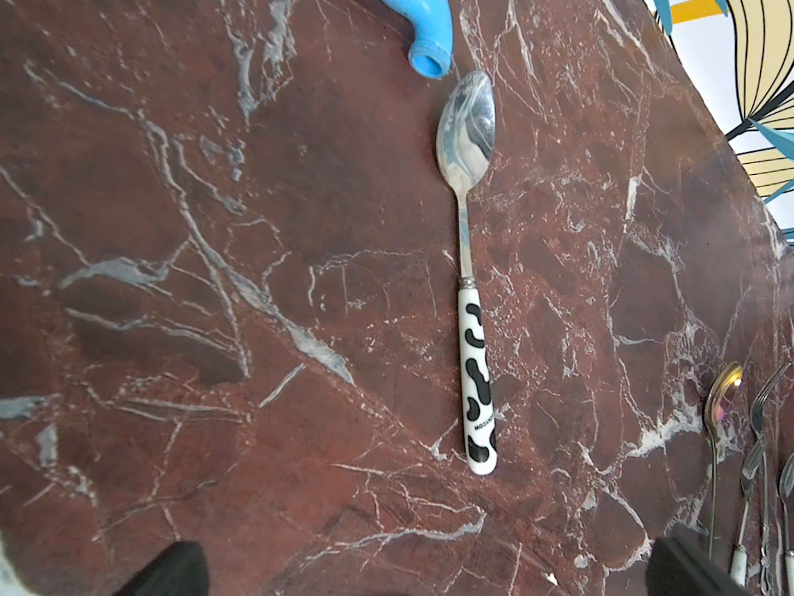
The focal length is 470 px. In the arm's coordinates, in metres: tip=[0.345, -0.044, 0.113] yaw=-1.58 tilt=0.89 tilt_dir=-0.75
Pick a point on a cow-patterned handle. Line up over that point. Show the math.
Cow-patterned handle: pixel (476, 384)
Spot straight below the gripper: (257, 474)
Error right in the image ~ 0.097 m
Error up in the image ~ 0.028 m
Image right, in the arm's axes = (cos(yaw), sin(yaw)) = (cos(-1.58), sin(-1.58)) = (-0.009, -1.000)
Image up, in the arm's axes = (-sin(yaw), cos(yaw)) = (1.000, -0.009)
Move = error right * image right + error up * image up = 0.097 * (-0.009, -1.000) + 0.028 * (1.000, -0.009) = (0.027, -0.097) m
New position = tip + move = (0.345, -0.044) + (0.027, -0.097) = (0.372, -0.141) m
Length of the move = sqrt(0.027**2 + (-0.097)**2) = 0.101 m
Already lined up (within 0.02 m)? 0.101 >= 0.02, so no
